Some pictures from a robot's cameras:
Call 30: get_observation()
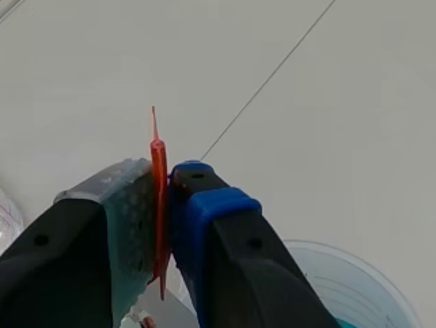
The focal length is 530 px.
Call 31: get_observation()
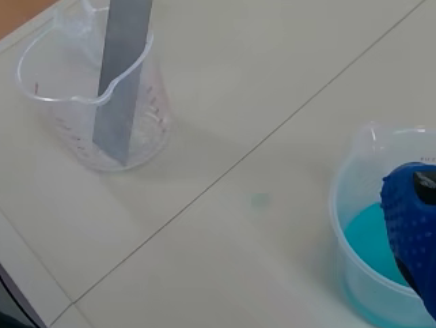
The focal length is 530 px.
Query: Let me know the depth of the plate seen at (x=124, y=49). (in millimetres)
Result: 366 mm.
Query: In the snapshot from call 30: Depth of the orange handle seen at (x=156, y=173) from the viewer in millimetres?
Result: 124 mm.
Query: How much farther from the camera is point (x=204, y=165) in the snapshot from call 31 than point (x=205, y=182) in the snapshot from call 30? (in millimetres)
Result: 276 mm.
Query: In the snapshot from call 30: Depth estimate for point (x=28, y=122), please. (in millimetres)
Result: 391 mm.
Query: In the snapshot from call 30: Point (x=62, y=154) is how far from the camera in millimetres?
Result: 365 mm.
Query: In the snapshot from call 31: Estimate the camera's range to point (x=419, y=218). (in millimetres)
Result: 104 mm.
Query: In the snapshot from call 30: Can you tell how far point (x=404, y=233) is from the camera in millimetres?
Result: 274 mm.
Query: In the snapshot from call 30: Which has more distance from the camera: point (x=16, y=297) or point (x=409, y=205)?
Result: Point (x=409, y=205).
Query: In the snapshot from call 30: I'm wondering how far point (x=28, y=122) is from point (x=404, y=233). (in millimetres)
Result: 272 mm.
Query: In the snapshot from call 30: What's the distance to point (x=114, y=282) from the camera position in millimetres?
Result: 108 mm.
